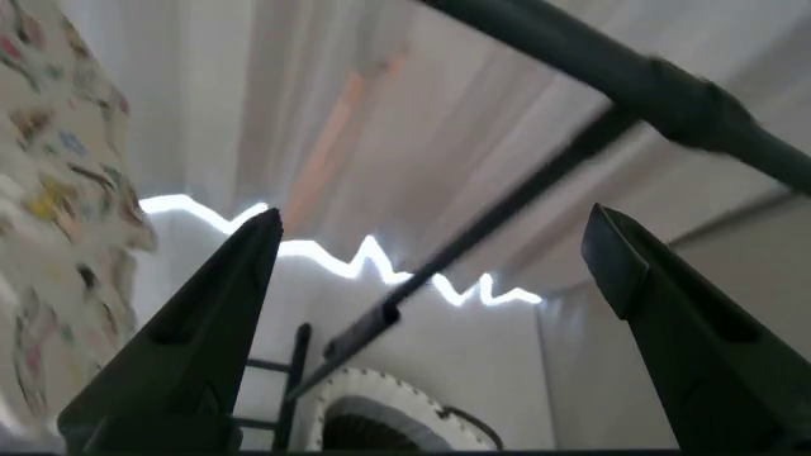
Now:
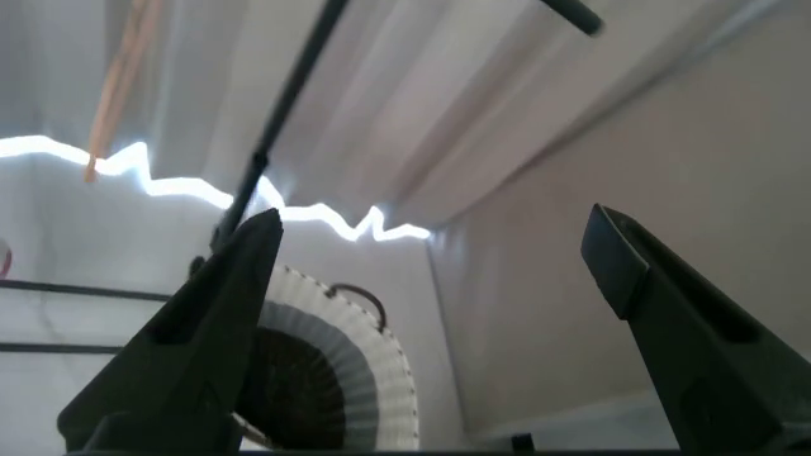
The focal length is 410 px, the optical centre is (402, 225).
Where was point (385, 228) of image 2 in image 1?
[495, 294]
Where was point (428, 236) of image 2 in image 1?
[540, 302]
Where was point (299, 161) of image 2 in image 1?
[412, 227]
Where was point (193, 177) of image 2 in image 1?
[306, 240]
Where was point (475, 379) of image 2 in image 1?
out of view
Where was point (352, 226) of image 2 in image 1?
[460, 291]
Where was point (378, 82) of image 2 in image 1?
[508, 162]
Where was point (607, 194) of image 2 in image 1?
[786, 303]
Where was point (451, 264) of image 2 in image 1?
[565, 339]
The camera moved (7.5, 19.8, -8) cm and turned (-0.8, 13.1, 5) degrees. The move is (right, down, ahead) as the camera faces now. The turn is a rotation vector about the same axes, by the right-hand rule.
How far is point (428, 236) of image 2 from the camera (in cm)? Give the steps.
Match in image 1: (540, 302)
Lens distortion: small
Without the rotation = (540, 302) rotated by (0.8, -13.1, -5) degrees = (447, 285)
Parallax in y = 285 - 236 = 49 px
Pixels from centre = 285 - 225 = 60 px
Depth = (focal length · move down - pixels from centre · move ahead) / parallax = (410 · 19.8 - 60 · (-8)) / 49 = (8118 - (-480)) / 49 = 8598 / 49 = 175.5 cm
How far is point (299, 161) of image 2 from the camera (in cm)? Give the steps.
Match in image 1: (412, 227)
Lens distortion: small
Without the rotation = (412, 227) rotated by (0.8, -13.1, -5) degrees = (317, 225)
Parallax in y = 225 - 161 = 64 px
Pixels from centre = 225 - 225 = 0 px
Depth = (focal length · move down - pixels from centre · move ahead) / parallax = (410 · 19.8 - 0 · (-8)) / 64 = (8118 - 0) / 64 = 8118 / 64 = 126.8 cm
